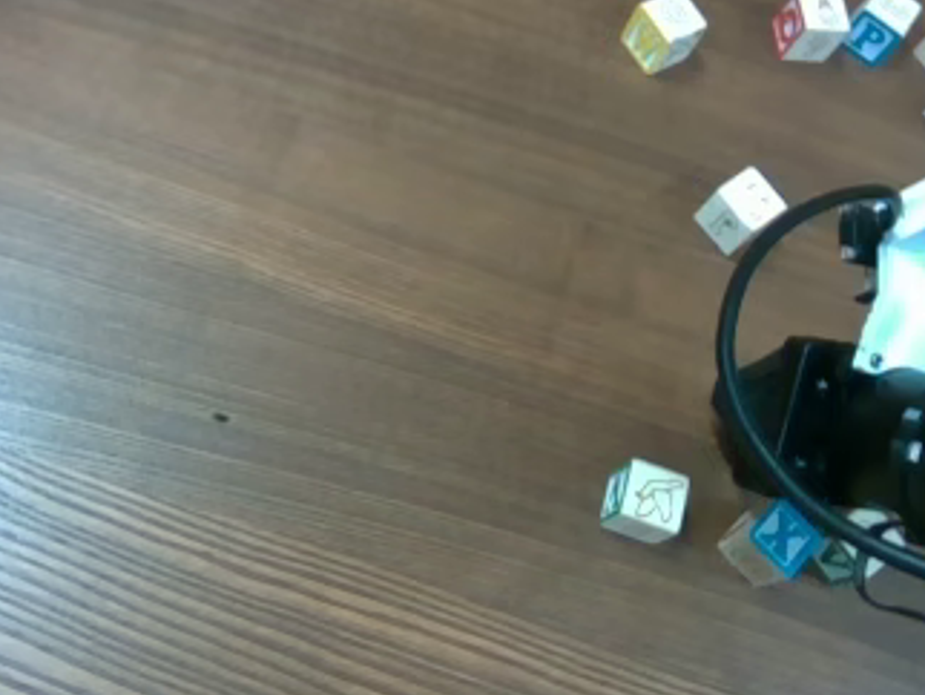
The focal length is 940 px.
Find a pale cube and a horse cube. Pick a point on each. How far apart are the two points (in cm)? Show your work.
Pale cube: at (745, 205), depth: about 49.7 cm
Horse cube: at (808, 21), depth: about 54.2 cm
Gap in the image plane: about 13.2 cm
Depth gap = 54.2 - 49.7 = 4.5 cm
Straight-line distance = sqrt(gap in the image plane^2 + depth gap^2) = sqrt(13.2^2 + 4.5^2) = 13.9 cm
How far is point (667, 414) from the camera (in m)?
0.49
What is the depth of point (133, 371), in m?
0.44
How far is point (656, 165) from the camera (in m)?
0.53
